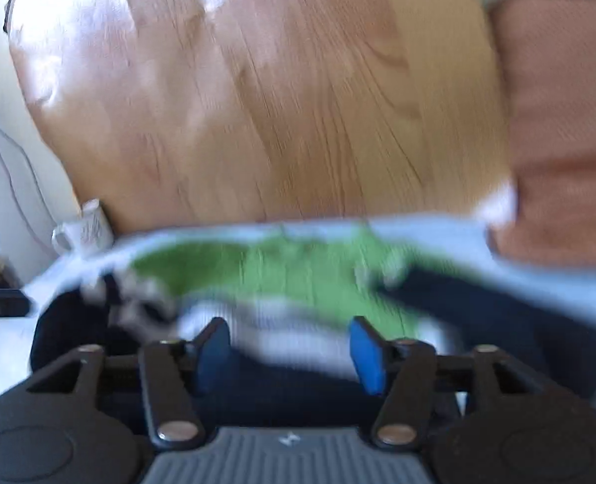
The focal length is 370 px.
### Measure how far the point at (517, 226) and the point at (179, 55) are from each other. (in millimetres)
Approximately 463mm.

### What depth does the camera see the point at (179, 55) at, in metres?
0.445m from the camera.

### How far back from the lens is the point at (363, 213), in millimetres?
Around 487mm.

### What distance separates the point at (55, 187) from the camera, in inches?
I'd say 28.3in.

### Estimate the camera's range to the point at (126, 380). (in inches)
Roughly 3.0in from the viewpoint.

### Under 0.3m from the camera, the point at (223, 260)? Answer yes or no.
no

